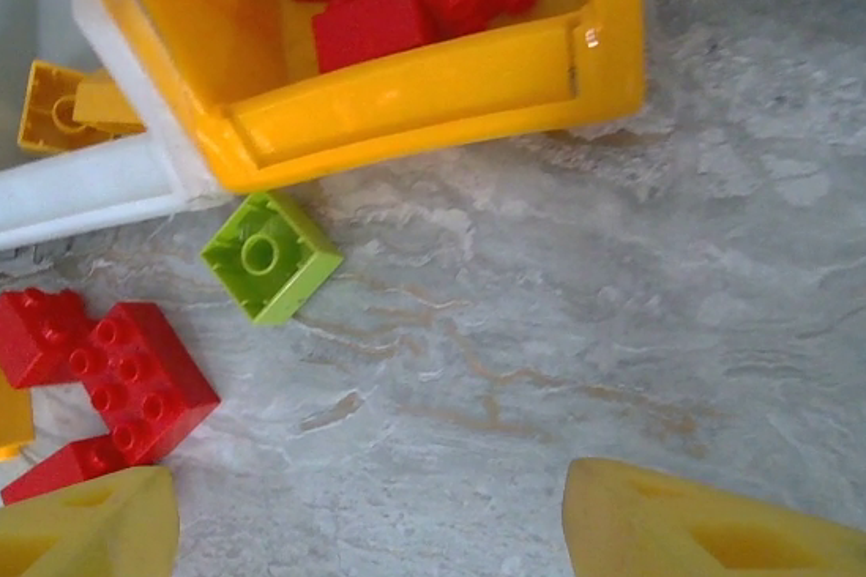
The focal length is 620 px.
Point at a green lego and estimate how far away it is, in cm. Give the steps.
Pixel: (272, 257)
Opposite edges: (230, 220), (307, 297)
Span in pixels = sqrt((307 - 230)^2 + (297 - 220)^2) = 109 px
Real span: about 3.5 cm
Depth = focal length * real span / span in pixels = 620 * 3.5 / 109 = 19.9 cm
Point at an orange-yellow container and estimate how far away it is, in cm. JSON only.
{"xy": [223, 44], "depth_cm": 18.0}
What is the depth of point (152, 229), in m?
0.238
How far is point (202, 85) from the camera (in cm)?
16.7
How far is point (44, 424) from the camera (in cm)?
25.0
